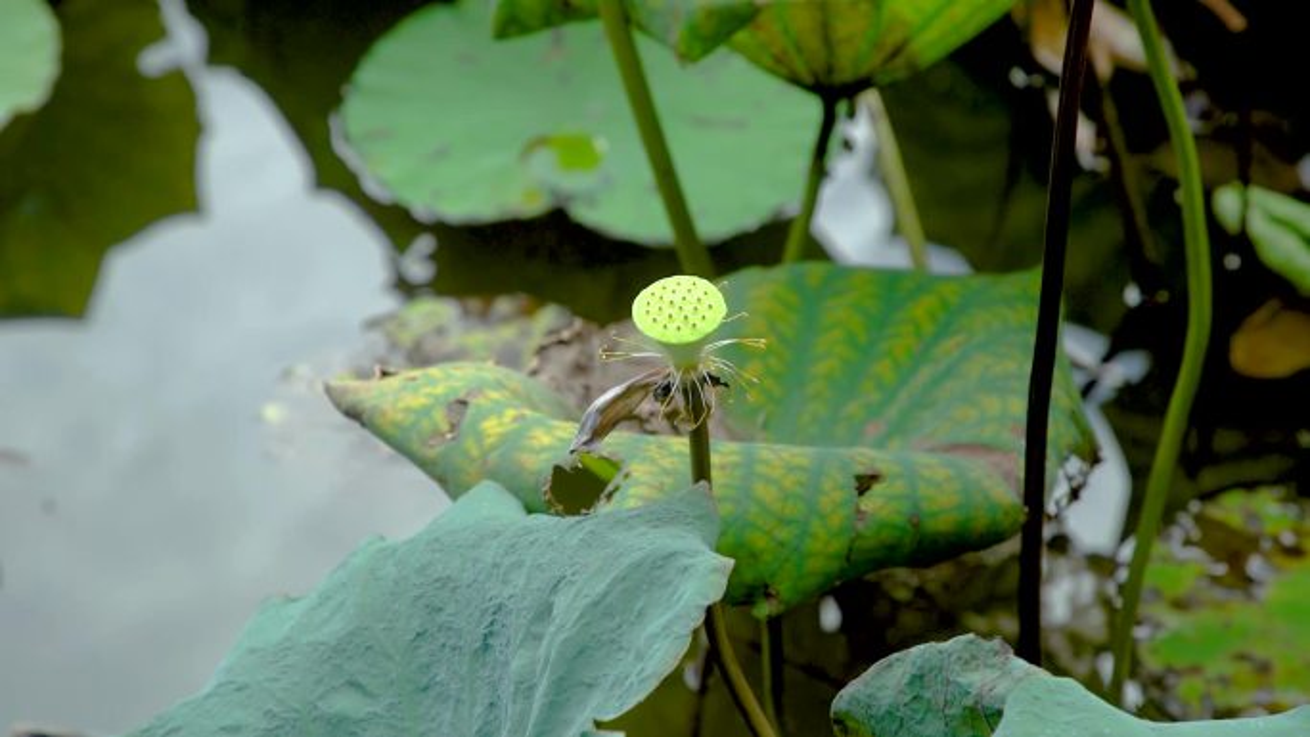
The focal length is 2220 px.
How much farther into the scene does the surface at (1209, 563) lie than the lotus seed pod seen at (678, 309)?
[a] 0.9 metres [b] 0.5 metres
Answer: b
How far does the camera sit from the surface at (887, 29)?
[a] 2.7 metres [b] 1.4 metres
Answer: b
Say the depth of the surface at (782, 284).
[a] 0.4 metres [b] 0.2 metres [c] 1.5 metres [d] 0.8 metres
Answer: c
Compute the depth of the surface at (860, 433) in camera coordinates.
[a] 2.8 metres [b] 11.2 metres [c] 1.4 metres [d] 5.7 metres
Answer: c
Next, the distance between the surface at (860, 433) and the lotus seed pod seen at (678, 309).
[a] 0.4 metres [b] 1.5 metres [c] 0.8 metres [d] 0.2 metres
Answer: a
